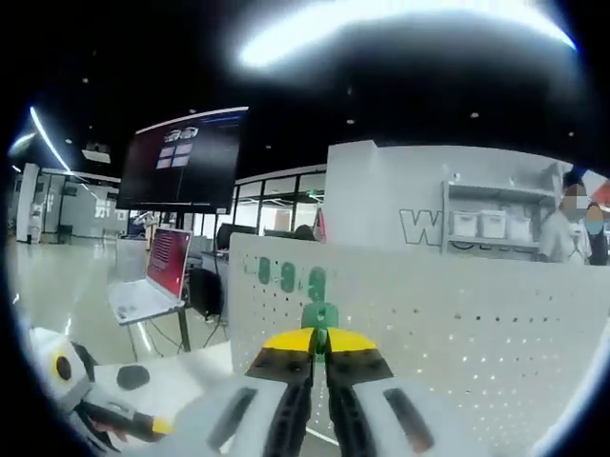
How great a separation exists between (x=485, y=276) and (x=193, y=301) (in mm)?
2894

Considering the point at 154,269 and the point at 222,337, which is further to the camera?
the point at 222,337

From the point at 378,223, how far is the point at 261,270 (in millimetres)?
2474

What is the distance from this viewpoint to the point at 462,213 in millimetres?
1598

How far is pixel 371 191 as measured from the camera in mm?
2623

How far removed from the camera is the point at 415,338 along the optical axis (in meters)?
0.188

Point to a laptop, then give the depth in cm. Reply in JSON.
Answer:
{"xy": [157, 276], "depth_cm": 59.6}

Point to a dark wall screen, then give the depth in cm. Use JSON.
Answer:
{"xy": [182, 157], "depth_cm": 52.0}

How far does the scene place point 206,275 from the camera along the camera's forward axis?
2.186m

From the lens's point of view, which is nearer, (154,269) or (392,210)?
(154,269)

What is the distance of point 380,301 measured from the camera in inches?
8.46

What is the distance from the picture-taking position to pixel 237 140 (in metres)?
0.524

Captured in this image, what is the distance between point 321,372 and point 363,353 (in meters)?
0.234

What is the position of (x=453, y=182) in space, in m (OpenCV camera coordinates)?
(1.395, -0.525, 1.680)

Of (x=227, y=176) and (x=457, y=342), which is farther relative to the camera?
(x=227, y=176)

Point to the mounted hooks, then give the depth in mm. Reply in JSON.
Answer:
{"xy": [286, 276], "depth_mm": 292}

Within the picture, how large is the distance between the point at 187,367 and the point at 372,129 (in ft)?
9.671

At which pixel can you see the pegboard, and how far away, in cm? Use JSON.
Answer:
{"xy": [457, 324], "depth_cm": 16.3}

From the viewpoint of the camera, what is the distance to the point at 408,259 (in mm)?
202

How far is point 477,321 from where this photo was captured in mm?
151

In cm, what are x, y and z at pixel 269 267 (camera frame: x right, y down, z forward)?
(-7.6, 5.3, 31.2)
